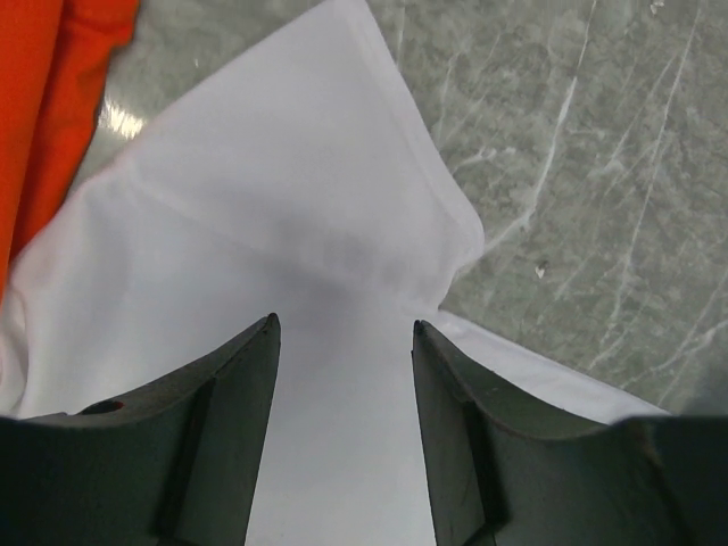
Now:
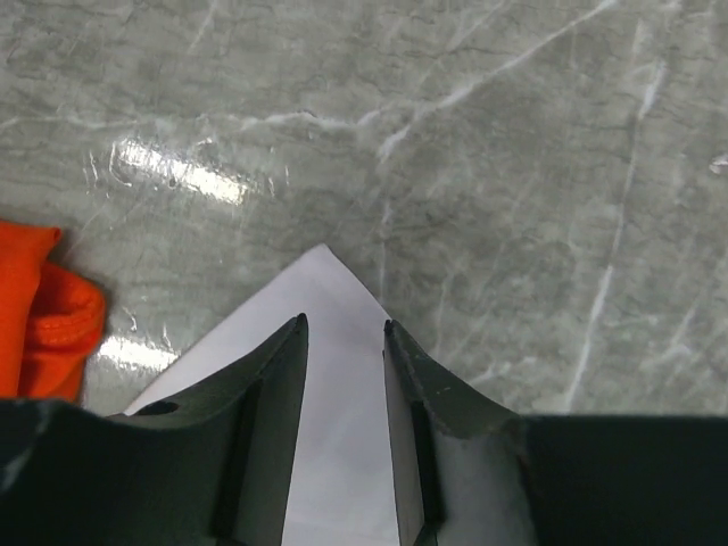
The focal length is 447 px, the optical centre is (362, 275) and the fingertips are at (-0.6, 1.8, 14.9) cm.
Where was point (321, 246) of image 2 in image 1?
out of view
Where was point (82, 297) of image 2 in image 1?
out of view
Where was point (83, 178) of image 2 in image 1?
out of view
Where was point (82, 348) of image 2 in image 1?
[115, 35]
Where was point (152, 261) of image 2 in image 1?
out of view
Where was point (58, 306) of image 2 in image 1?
out of view
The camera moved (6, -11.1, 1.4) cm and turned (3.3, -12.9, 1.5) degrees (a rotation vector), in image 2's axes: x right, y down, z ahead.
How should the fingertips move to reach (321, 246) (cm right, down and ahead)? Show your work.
Same point in image 1: out of view, so can't triangulate
Depth: about 21.1 cm
Right of the camera = (x - centre x) * depth / focal length = (321 - 362) * 21.1 / 447 = -1.9 cm
Down from the camera = (y - centre y) * depth / focal length = (246 - 275) * 21.1 / 447 = -1.4 cm
Offset = (right, down, depth) - fingertips = (-1.9, -1.4, 21.1) - (-0.6, 1.8, 14.9) = (-1.3, -3.2, 6.2) cm
Between the fingers? no
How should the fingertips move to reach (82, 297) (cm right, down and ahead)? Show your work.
Same point in image 1: out of view, so can't triangulate
Depth: about 18.3 cm
Right of the camera = (x - centre x) * depth / focal length = (82 - 362) * 18.3 / 447 = -11.5 cm
Down from the camera = (y - centre y) * depth / focal length = (297 - 275) * 18.3 / 447 = 0.9 cm
Offset = (right, down, depth) - fingertips = (-11.5, 0.9, 18.3) - (-0.6, 1.8, 14.9) = (-10.9, -0.9, 3.4) cm
Between the fingers? no
